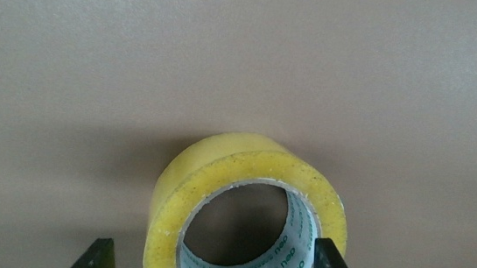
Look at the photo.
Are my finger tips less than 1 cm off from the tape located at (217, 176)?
no
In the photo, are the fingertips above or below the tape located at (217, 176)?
below
